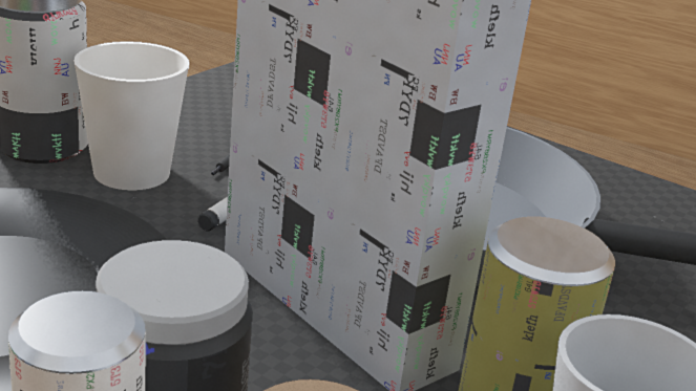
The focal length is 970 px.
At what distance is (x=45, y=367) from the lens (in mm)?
364

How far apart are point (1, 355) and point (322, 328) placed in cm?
19.5

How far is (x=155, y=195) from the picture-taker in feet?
2.52

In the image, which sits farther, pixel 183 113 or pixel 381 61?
pixel 183 113

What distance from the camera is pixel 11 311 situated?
60.4 centimetres

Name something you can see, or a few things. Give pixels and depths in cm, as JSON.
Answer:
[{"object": "can", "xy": [526, 328], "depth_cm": 49.8}, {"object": "jar", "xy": [187, 342], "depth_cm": 43.5}]

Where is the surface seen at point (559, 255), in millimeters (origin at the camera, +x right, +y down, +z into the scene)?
(108, 31, 499)

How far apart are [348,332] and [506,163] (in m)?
0.30

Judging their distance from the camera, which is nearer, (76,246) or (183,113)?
(76,246)

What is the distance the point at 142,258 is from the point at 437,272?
16.8 cm

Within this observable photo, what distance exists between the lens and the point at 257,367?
0.59m

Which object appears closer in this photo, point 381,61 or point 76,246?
point 381,61

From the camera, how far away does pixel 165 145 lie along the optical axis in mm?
765

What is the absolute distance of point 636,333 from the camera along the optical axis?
475mm

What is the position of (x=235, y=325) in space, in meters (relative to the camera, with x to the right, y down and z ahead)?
(-0.053, 0.061, 0.455)

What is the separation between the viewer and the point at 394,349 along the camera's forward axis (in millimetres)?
567

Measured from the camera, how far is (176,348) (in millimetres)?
436

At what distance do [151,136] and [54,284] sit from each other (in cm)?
16.0
